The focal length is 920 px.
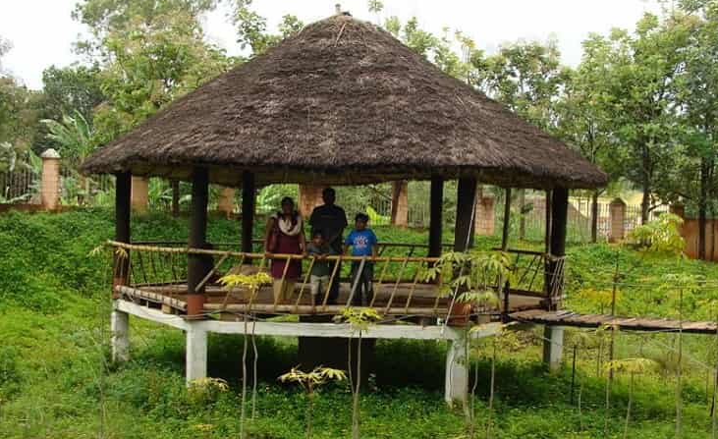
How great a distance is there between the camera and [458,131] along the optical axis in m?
11.2

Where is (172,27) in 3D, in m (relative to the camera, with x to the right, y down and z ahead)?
(-4.78, -4.90, 23.50)

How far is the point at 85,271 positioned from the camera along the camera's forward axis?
62.6 ft

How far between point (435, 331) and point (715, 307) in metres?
3.21

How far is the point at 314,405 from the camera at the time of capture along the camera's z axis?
11090mm

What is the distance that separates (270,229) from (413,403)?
9.30 ft

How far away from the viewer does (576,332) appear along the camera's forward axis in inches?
661

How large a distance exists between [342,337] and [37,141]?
2878 centimetres

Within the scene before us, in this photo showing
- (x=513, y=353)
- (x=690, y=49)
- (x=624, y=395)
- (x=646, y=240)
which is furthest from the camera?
(x=690, y=49)

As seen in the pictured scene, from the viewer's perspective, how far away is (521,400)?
12123mm

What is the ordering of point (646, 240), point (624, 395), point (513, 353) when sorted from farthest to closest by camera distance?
point (513, 353), point (624, 395), point (646, 240)

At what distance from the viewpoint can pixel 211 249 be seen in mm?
11494

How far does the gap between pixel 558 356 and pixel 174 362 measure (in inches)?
229

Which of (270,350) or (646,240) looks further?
(270,350)

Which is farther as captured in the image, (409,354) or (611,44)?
(611,44)

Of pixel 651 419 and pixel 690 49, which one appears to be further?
pixel 690 49

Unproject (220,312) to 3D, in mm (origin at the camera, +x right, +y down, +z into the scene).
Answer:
(-1740, 1172, 11471)

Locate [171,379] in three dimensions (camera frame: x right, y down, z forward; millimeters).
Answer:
(-2421, 2066, 11756)

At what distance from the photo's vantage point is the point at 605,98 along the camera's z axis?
930 inches

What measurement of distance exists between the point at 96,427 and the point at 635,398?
7002 millimetres

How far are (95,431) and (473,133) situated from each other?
18.5 ft

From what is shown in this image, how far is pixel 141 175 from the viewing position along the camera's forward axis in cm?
1378

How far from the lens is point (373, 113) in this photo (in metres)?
11.4
